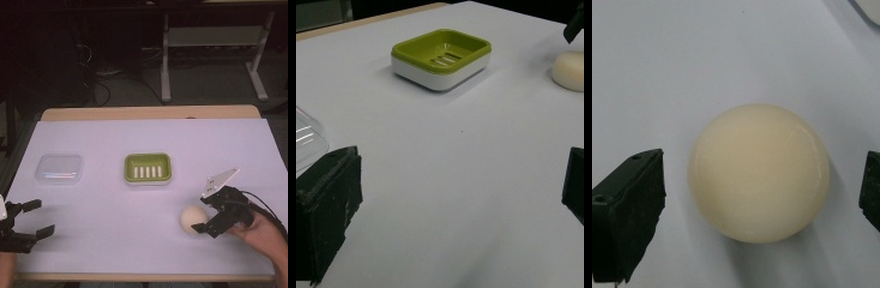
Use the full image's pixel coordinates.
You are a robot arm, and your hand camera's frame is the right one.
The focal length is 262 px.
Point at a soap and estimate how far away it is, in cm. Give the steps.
Position in the image: (759, 173)
Edge pixels: (709, 123), (808, 223)
Size in the image = √((808 - 709)² + (223 - 123)²) = 141 px
Physical size ≈ 6.5 cm
Depth = focal length × physical size / size in the image = 262 × 6.5 / 141 = 12.1 cm
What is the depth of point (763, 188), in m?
0.110
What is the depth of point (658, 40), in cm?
18.7
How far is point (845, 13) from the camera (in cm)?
18.1
